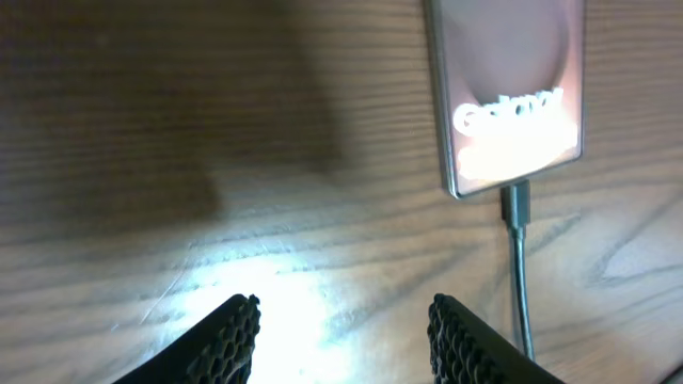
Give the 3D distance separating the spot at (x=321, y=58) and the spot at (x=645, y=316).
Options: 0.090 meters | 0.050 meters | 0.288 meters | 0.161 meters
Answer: 0.288 meters
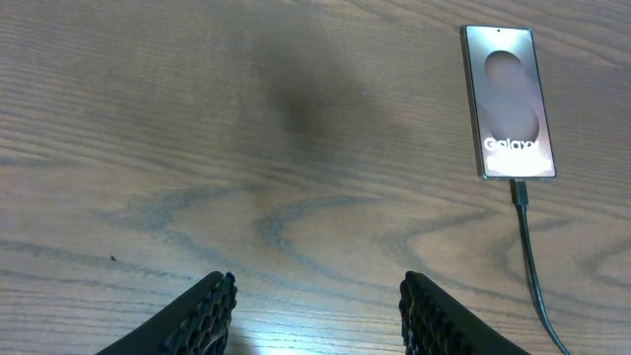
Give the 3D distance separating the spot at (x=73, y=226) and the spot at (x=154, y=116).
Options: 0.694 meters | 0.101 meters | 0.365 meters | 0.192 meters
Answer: 0.101 meters
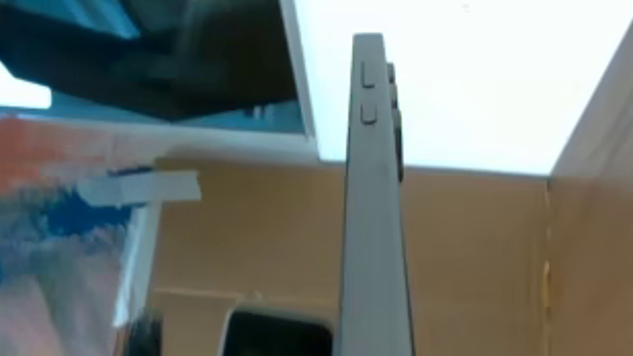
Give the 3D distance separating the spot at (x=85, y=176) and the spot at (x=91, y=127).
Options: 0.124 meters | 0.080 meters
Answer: 0.080 meters
